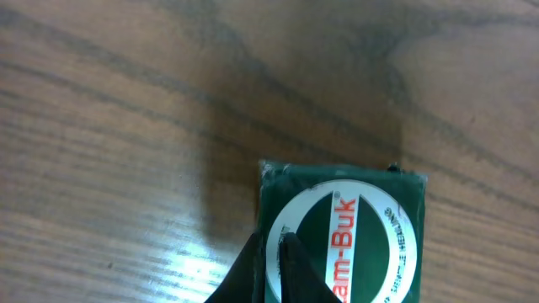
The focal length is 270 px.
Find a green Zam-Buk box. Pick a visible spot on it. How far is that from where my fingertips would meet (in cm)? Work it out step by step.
Where the fingertips would meet: at (269, 249), depth ≈ 9.5 cm
Green Zam-Buk box: at (350, 209), depth ≈ 9.4 cm
Forward = object depth − fingertip depth = 9.4 − 9.5 = -0.1 cm
Right of the fingertips ≈ 2.8 cm
Down from the fingertips ≈ -1.4 cm
Total distance = √(forward² + right² + down²) = √((-0.1)² + 2.8² + (-1.4)²) = 3.1 cm
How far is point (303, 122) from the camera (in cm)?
12.5
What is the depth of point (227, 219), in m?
0.12
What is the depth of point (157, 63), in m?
0.12
